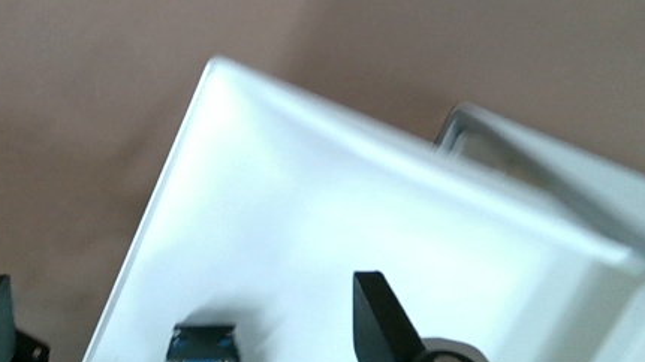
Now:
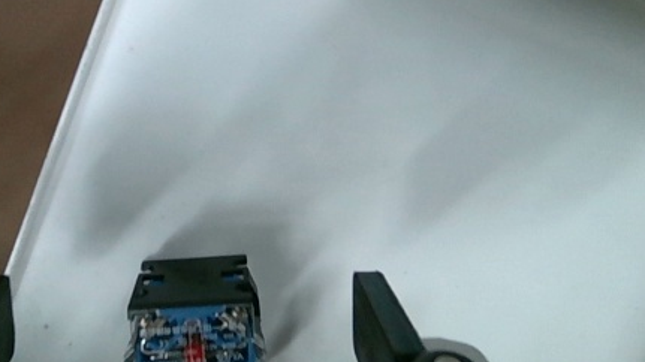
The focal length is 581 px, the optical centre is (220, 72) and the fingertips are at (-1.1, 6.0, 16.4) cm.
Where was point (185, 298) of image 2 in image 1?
[198, 354]
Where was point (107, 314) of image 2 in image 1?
[152, 360]
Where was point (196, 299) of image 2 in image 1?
[204, 355]
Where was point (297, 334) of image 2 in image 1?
out of view
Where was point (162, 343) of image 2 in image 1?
out of view
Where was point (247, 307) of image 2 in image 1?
[232, 360]
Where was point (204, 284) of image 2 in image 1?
[208, 346]
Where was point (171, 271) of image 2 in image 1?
[190, 334]
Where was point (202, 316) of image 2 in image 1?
out of view
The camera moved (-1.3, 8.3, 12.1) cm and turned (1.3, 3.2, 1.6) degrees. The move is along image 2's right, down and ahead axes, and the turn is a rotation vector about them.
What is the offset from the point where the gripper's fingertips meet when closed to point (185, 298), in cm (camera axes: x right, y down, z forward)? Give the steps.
In image 1: (198, 354)
Lens distortion: small
Without the rotation = (198, 354) rotated by (-1.3, -3.2, -1.6) degrees = (173, 372)
Parallax in y = 372 - 298 = 74 px
Pixels from centre = 372 - 72 = 300 px
Depth = (focal length × move down - pixels from centre × move ahead) / parallax = (581 × 8.3 - 300 × 12.1) / 74 = (4822.3 - 3630) / 74 = 1192.3 / 74 = 16.1 cm
Right of the camera = (x - centre x) × depth / focal length = (185 - 220) × 16.1 / 581 = -1.0 cm
Down from the camera = (y - centre y) × depth / focal length = (298 - 72) × 16.1 / 581 = 6.3 cm
Offset = (right, down, depth) - fingertips = (-1.0, 6.3, 16.1) - (-1.1, 6.0, 16.4) = (0.1, 0.3, -0.3) cm
If I closed now, would that point be between the fingertips? yes
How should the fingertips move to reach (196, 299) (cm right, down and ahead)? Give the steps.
In image 1: (204, 355)
Lens distortion: small
Without the rotation = (204, 355) rotated by (-1.3, -3.2, -1.6) degrees = (179, 373)
Parallax in y = 373 - 299 = 74 px
Pixels from centre = 373 - 72 = 301 px
Depth = (focal length × move down - pixels from centre × move ahead) / parallax = (581 × 8.3 - 301 × 12.1) / 74 = (4822.3 - 3642.1) / 74 = 1180.2 / 74 = 15.9 cm
Right of the camera = (x - centre x) × depth / focal length = (196 - 220) × 15.9 / 581 = -0.7 cm
Down from the camera = (y - centre y) × depth / focal length = (299 - 72) × 15.9 / 581 = 6.2 cm
Offset = (right, down, depth) - fingertips = (-0.7, 6.2, 15.9) - (-1.1, 6.0, 16.4) = (0.4, 0.2, -0.5) cm
If I closed now, would that point be between the fingertips? yes
